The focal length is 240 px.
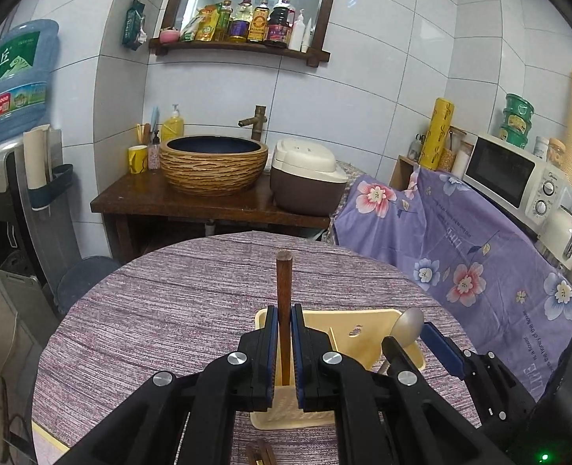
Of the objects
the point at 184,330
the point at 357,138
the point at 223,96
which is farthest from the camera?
the point at 357,138

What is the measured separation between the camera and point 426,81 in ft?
3.030

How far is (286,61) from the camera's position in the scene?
852 millimetres

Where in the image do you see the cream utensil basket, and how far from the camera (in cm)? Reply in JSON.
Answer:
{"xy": [363, 324], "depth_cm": 21.0}

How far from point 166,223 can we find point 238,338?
0.834m

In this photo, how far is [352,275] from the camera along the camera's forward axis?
493 millimetres

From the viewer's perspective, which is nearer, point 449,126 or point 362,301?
point 362,301

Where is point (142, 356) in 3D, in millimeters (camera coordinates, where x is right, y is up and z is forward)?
(-197, -165, 254)

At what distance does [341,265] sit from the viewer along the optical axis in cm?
52.0

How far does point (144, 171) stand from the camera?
0.852m

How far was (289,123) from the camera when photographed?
1.005 m

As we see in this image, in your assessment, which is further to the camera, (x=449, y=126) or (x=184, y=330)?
(x=449, y=126)

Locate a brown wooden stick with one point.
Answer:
[284,285]

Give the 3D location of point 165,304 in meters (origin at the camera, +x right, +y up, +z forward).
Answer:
(-0.195, -0.113, 0.344)

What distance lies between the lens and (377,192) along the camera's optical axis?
2.427ft

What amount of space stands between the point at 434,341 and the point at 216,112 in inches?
42.21

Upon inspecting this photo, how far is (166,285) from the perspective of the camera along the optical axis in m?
0.377

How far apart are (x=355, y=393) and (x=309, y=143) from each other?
0.788 m

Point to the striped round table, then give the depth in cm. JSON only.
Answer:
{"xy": [158, 301], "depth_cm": 34.4}

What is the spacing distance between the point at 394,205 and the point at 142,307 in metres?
0.738
